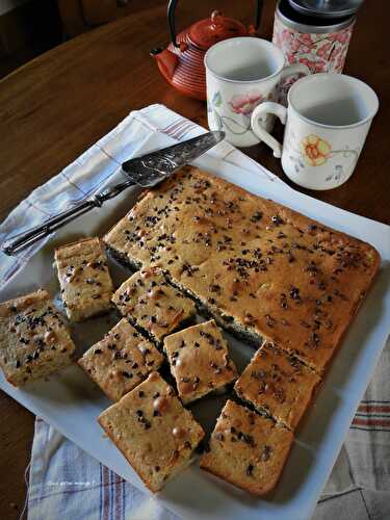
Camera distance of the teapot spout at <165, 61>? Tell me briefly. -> About 32.5 inches from the camera.
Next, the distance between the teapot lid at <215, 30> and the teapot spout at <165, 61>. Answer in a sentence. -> The distance is about 2.6 inches.
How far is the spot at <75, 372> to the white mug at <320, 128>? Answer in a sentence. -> The distance is about 12.9 inches.
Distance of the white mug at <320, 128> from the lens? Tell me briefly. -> 27.0 inches from the camera.
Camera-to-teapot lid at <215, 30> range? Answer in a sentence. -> It's roughly 31.8 inches from the lens.
